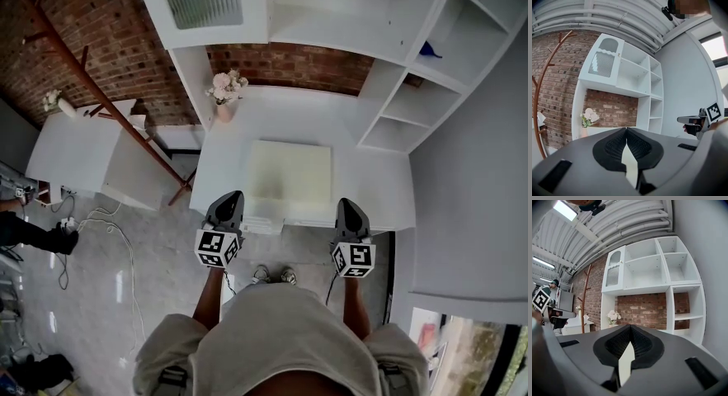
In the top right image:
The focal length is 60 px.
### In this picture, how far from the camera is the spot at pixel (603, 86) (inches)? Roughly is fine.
19

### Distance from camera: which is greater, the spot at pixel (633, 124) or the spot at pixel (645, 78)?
spot at pixel (633, 124)

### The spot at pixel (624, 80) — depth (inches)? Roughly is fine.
31

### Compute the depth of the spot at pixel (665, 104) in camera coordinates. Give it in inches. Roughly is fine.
42

